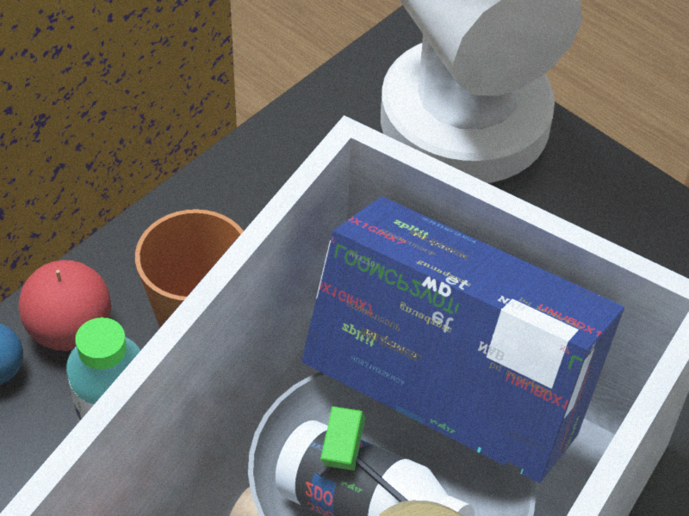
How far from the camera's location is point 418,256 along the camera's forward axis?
2.862 ft

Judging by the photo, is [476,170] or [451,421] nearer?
[451,421]

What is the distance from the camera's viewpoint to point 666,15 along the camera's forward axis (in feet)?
7.55

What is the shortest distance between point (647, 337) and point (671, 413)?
0.157 feet

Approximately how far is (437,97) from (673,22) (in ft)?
4.22

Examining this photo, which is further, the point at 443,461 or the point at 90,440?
the point at 443,461

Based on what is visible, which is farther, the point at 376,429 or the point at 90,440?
the point at 376,429

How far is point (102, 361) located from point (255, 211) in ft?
0.77

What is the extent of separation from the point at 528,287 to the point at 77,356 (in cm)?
28.3

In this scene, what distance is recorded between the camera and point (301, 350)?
103.1cm

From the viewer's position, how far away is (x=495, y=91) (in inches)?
41.82

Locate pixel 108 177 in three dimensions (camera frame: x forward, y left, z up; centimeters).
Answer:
(148.4, 23.5, 8.0)

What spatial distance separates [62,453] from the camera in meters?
0.79

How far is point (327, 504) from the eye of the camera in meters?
0.87

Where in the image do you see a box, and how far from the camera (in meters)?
[459,335], 0.861 meters

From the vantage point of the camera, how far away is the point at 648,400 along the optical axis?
2.676 feet

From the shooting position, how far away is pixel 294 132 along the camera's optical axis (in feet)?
3.80

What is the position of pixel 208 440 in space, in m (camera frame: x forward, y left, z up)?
(0.950, 0.087, -0.117)
